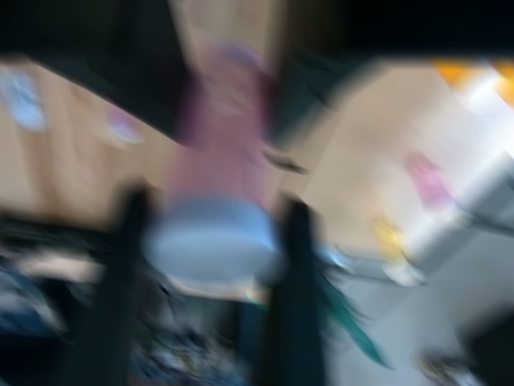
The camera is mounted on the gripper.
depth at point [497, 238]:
2.14 meters
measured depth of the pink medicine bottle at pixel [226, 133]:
0.08 meters
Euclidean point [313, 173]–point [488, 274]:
2.69 meters
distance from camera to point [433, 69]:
0.27 meters
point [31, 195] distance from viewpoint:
0.57 meters
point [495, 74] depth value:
0.21 meters
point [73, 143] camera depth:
0.50 meters
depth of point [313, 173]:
0.35 meters
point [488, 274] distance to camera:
2.44 meters
